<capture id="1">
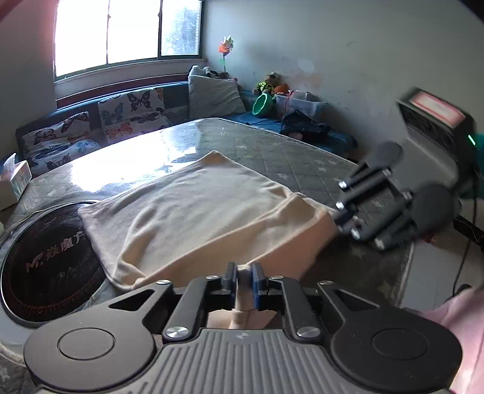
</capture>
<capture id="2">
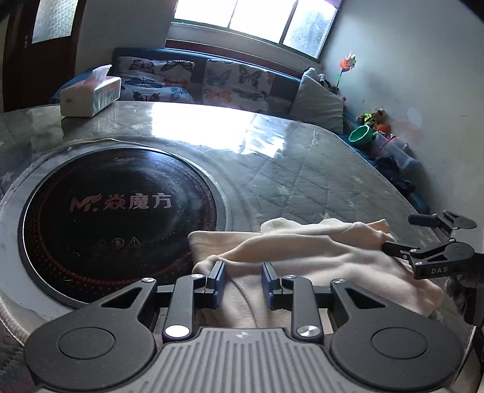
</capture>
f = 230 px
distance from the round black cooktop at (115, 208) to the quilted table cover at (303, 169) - 0.3 metres
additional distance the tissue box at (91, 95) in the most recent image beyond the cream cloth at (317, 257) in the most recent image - 0.1 metres
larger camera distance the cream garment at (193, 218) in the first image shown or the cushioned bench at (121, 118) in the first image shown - the cushioned bench
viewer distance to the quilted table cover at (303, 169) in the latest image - 0.4 metres
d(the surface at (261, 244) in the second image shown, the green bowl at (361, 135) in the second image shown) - 2.1 metres
